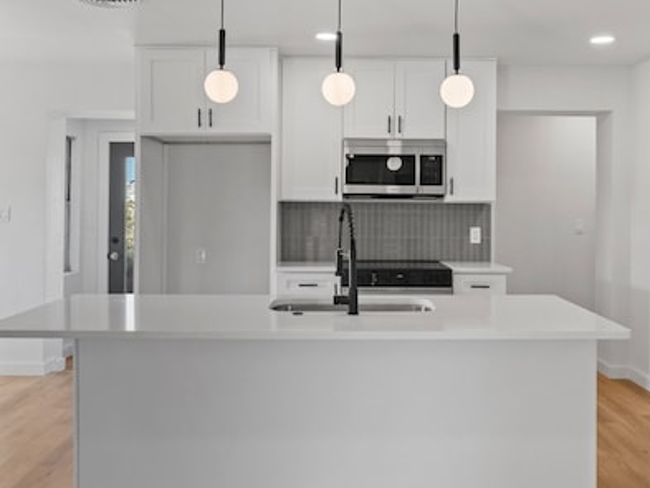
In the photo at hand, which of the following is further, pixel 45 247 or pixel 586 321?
pixel 45 247

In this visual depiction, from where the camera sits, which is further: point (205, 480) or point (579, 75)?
point (579, 75)

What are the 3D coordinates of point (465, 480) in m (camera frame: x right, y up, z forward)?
(0.55, -0.92, 2.84)

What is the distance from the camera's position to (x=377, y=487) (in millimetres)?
2846

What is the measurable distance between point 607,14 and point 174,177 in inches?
128

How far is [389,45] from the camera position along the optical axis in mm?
4655

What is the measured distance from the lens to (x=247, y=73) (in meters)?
4.83

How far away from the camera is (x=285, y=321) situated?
2.70 m

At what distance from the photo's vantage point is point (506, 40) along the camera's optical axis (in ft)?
14.8

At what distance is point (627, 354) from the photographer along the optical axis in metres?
5.40

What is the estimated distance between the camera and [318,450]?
285cm

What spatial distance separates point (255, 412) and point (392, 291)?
7.05 ft

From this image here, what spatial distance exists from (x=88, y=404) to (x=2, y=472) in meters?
1.05

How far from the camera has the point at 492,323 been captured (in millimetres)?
2674

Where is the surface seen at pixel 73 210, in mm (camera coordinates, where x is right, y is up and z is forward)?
(-2201, 293, 6375)

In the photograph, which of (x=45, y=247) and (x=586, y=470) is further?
(x=45, y=247)

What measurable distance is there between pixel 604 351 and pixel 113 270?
426 centimetres

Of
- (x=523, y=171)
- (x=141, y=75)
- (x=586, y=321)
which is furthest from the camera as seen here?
(x=523, y=171)

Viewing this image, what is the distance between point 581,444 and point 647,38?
2.79 metres

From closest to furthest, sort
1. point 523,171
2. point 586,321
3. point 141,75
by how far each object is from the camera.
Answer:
point 586,321 < point 141,75 < point 523,171

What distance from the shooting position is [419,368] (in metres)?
2.83

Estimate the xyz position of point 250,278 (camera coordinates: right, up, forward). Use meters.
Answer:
(-0.57, -0.27, 5.58)

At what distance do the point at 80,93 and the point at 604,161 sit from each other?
404 centimetres
